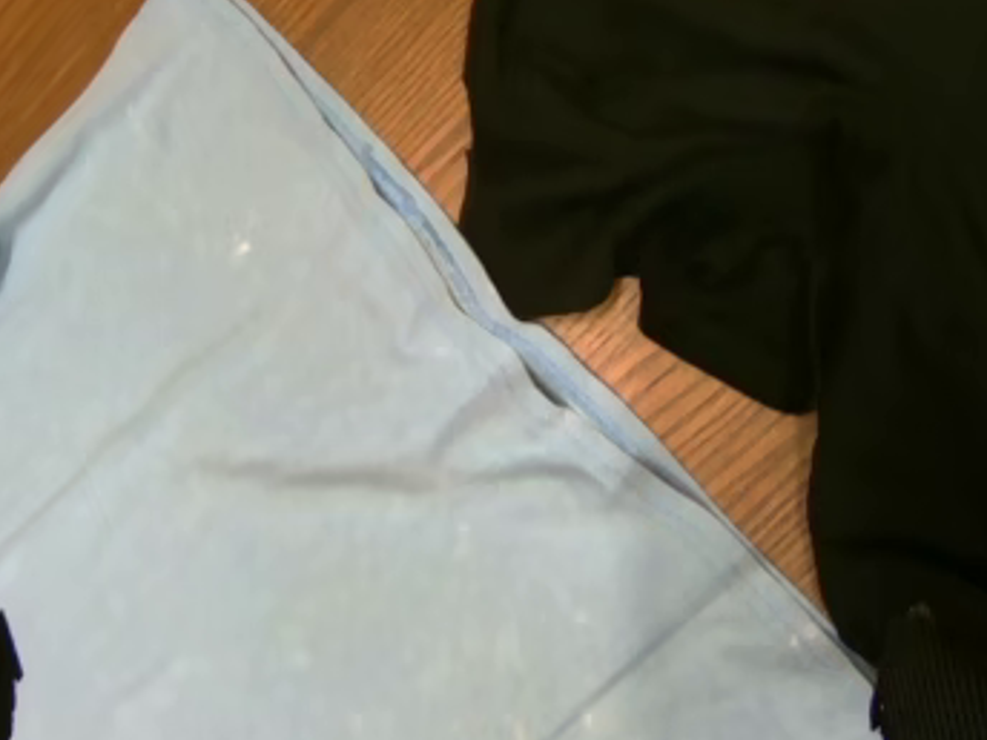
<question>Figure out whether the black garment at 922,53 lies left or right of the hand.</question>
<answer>Right.</answer>
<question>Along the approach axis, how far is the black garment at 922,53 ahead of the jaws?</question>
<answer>Approx. 29.1 centimetres.</answer>
